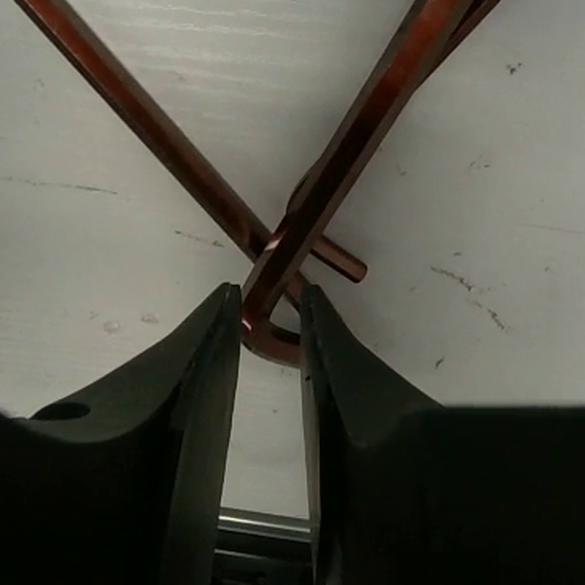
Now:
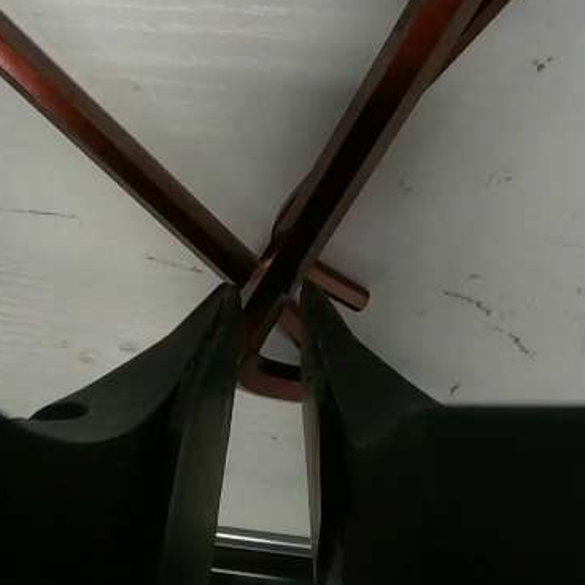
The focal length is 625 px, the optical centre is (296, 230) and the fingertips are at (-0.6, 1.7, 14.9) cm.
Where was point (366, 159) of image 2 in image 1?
[361, 153]
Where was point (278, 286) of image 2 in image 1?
[285, 263]
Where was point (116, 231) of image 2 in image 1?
[150, 206]
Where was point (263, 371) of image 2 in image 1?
[272, 334]
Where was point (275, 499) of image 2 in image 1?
[275, 475]
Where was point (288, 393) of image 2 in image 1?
[291, 359]
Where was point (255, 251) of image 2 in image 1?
[269, 227]
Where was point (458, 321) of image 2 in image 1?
[444, 296]
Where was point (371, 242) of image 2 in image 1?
[370, 219]
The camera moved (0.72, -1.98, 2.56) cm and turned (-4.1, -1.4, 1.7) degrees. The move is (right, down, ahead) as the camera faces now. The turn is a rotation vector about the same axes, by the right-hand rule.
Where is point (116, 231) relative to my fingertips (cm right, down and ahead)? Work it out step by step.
Same point in image 1: (150, 206)
Lens distortion: small
Without the rotation = (150, 206) rotated by (4.1, 1.4, -1.7) degrees = (164, 165)
Parallax in y = 165 − 231 = -66 px
Pixels from centre = 165 − 230 = -65 px
Depth = (focal length × move down − pixels from centre × move ahead) ÷ parallax = (625 × (-1.98) − (-65) × 2.56) ÷ (-66) = (-1237.5 − (-166.4)) ÷ (-66) = -1071.1 ÷ (-66) = 16.2 cm
Right of the camera = (x − centre x) × depth ÷ focal length = (116 − 296) × 16.2 ÷ 625 = -4.7 cm
Down from the camera = (y − centre y) × depth ÷ focal length = (231 − 230) × 16.2 ÷ 625 = 0.0 cm
Offset = (right, down, depth) − fingertips = (-4.7, 0.0, 16.2) − (-0.6, 1.7, 14.9) = (-4.1, -1.7, 1.3) cm
Is that point where the fingertips would close? no
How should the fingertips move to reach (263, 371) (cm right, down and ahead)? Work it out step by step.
Same point in image 1: (272, 334)
Lens distortion: small
Without the rotation = (272, 334) rotated by (4.1, 1.4, -1.7) degrees = (290, 289)
Parallax in y = 289 − 371 = -82 px
Pixels from centre = 289 − 230 = 59 px
Depth = (focal length × move down − pixels from centre × move ahead) ÷ parallax = (625 × (-1.98) − 59 × 2.56) ÷ (-82) = (-1237.5 − 151.04) ÷ (-82) = -1388.54 ÷ (-82) = 16.9 cm
Right of the camera = (x − centre x) × depth ÷ focal length = (263 − 296) × 16.9 ÷ 625 = -0.9 cm
Down from the camera = (y − centre y) × depth ÷ focal length = (371 − 230) × 16.9 ÷ 625 = 3.8 cm
Offset = (right, down, depth) − fingertips = (-0.9, 3.8, 16.9) − (-0.6, 1.7, 14.9) = (-0.3, 2.1, 2.0) cm
Is that point where the fingertips would close? no
